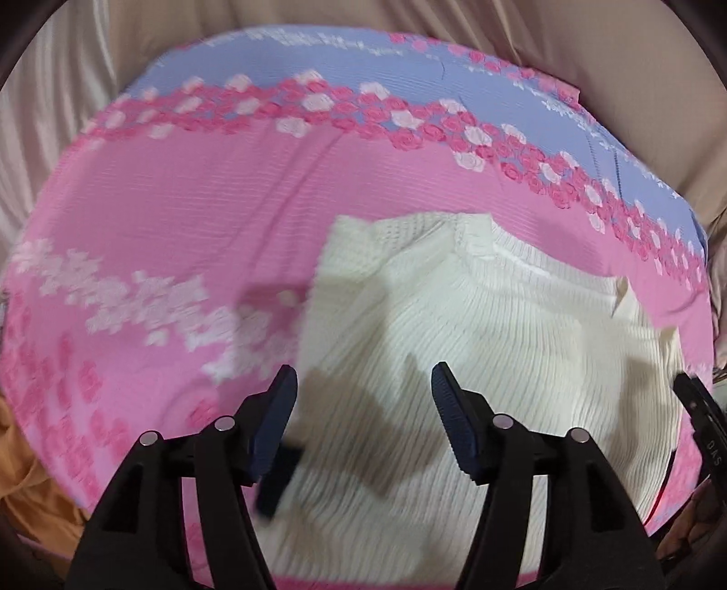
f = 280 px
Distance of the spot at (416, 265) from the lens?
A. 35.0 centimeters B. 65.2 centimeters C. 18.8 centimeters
C
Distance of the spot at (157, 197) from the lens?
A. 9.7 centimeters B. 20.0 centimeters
B
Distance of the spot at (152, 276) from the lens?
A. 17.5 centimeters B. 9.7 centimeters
A
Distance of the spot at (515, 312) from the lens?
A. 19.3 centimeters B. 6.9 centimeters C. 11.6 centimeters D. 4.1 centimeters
A
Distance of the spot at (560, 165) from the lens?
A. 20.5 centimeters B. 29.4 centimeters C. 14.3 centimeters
B
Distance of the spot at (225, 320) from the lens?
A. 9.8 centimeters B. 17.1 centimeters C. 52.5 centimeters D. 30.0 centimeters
B
